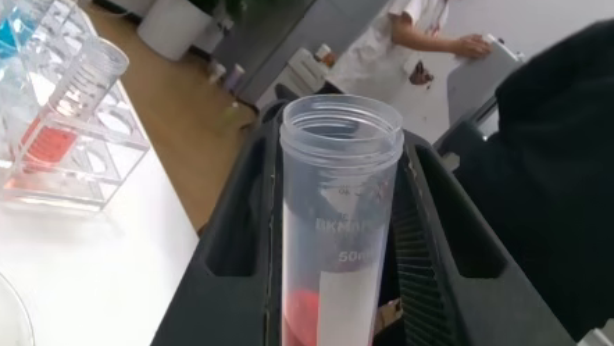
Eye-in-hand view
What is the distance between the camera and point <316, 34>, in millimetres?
Approximately 3359 millimetres.
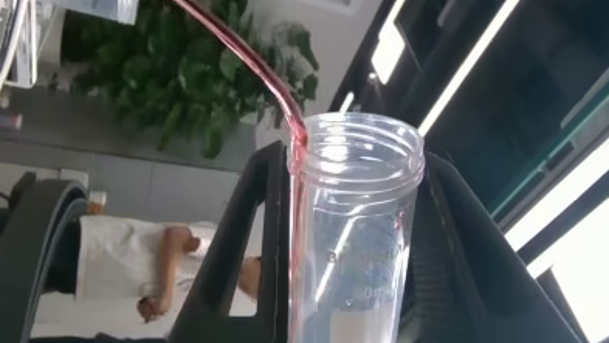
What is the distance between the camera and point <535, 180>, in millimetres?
Approximately 3470 millimetres.
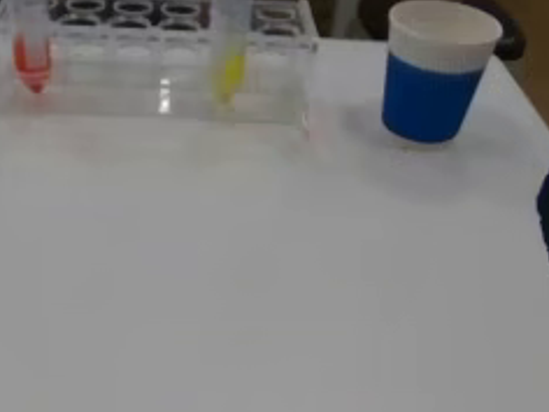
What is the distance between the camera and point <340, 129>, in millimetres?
Approximately 597 millimetres.
